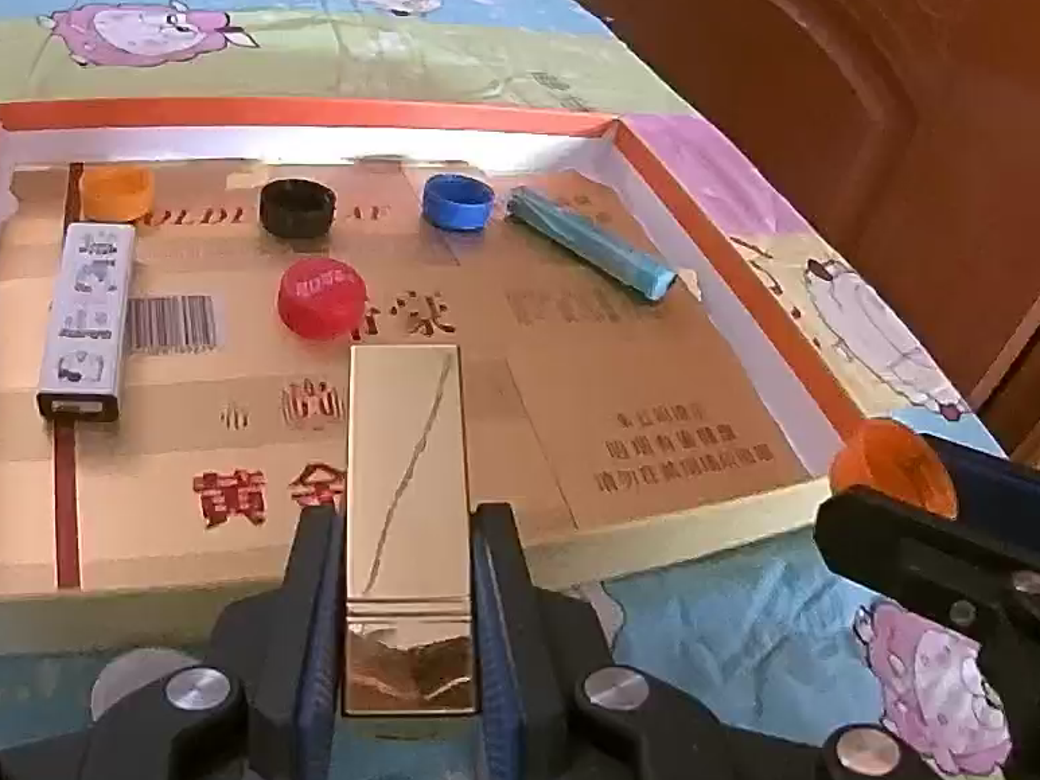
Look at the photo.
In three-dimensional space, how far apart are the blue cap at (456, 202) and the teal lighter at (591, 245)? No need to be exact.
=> ~63 millimeters.
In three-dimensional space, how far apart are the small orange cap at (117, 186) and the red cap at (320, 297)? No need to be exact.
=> ~106 millimeters.
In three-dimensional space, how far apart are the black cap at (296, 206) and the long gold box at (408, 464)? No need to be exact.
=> ~229 millimeters.
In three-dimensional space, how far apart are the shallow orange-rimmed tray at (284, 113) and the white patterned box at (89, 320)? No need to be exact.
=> ~146 millimeters.
